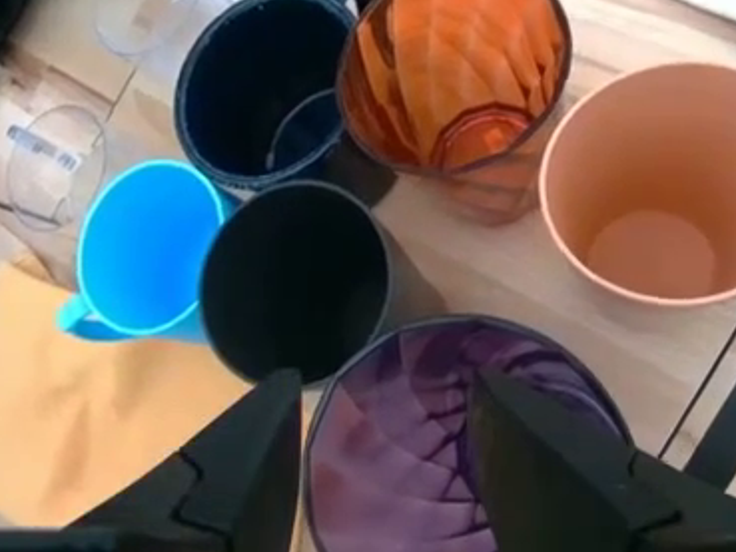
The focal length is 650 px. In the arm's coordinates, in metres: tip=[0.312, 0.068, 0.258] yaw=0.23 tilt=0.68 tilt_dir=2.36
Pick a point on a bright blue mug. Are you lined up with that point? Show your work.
Bright blue mug: at (160, 212)
Spot straight below the gripper: (551, 409)
Offset right in the picture ~ -0.184 m
Offset up in the picture ~ 0.103 m
Picture right, in the arm's axes = (cos(yaw), sin(yaw)) = (cos(0.23), sin(0.23)) = (0.974, 0.228)
Picture up, in the arm's axes = (-sin(yaw), cos(yaw)) = (-0.228, 0.974)
Move = offset right * picture right + offset up * picture up = -0.184 * (0.974, 0.228) + 0.103 * (-0.228, 0.974) = (-0.203, 0.058) m
New position = tip + move = (0.312, 0.068) + (-0.203, 0.058) = (0.109, 0.126) m
Length of the move = sqrt((-0.203)**2 + 0.058**2) = 0.211 m
Lined up (within 0.02 m)? 0.211 >= 0.02, so no
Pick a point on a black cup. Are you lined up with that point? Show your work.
Black cup: at (314, 285)
Spot straight below the gripper: (551, 409)
Offset right in the picture ~ -0.094 m
Offset up in the picture ~ 0.056 m
Picture right, in the arm's axes = (cos(yaw), sin(yaw)) = (cos(0.23), sin(0.23)) = (0.974, 0.228)
Picture up, in the arm's axes = (-sin(yaw), cos(yaw)) = (-0.228, 0.974)
Move = offset right * picture right + offset up * picture up = -0.094 * (0.974, 0.228) + 0.056 * (-0.228, 0.974) = (-0.104, 0.033) m
New position = tip + move = (0.312, 0.068) + (-0.104, 0.033) = (0.208, 0.101) m
Length of the move = sqrt((-0.104)**2 + 0.033**2) = 0.109 m
Lined up (within 0.02 m)? 0.109 >= 0.02, so no
